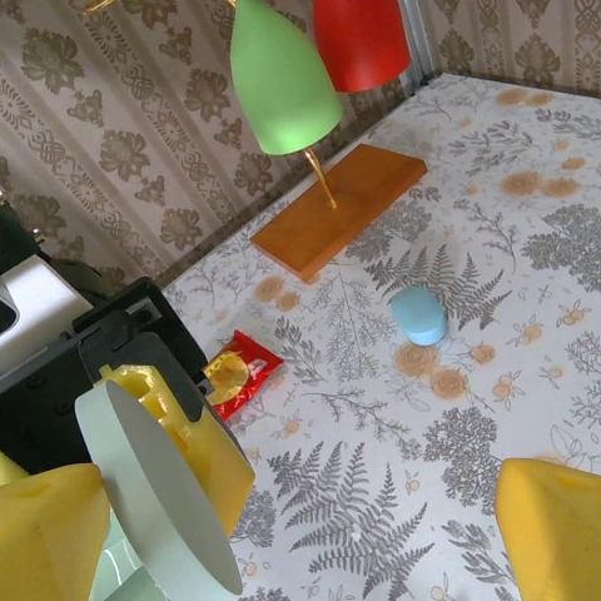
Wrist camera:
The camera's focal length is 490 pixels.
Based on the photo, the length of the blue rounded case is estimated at 6.1 cm.
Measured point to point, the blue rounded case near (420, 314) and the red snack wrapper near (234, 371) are 19.5 cm apart.
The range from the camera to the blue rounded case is 43.9 cm.
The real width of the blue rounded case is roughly 4.2 cm.
